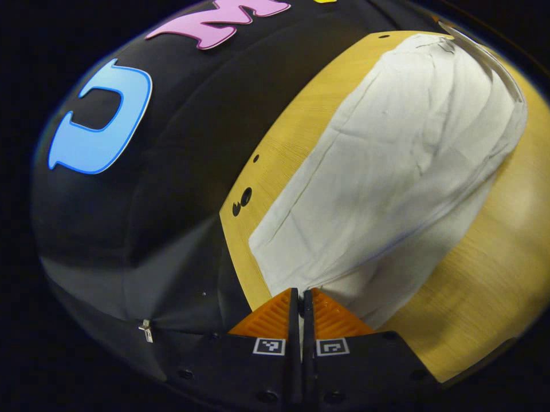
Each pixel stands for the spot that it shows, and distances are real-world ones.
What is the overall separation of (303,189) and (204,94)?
0.353m

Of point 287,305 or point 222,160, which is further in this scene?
point 222,160

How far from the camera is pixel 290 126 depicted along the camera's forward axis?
411mm

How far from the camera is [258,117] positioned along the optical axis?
461 millimetres

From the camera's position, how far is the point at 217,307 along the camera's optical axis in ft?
1.868

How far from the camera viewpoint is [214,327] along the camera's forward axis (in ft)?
1.659

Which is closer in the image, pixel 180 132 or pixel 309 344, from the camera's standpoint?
pixel 309 344

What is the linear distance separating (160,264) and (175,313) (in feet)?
0.675

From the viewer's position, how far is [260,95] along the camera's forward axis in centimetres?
41.4

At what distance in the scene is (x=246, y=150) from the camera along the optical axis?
524mm

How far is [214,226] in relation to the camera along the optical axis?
63.1 cm

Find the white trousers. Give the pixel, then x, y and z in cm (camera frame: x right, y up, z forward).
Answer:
(396, 154), at (12.7, 6.5, 15.8)

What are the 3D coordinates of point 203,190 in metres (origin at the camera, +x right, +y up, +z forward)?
(-0.218, 0.053, 0.522)

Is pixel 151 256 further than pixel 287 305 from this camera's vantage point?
Yes

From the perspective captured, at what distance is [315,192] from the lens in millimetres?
252

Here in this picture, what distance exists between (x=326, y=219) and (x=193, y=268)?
1.810 ft

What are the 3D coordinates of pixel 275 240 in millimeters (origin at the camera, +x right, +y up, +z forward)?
(0, -65, 297)

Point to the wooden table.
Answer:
[516, 252]

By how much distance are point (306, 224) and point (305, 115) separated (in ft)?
0.999
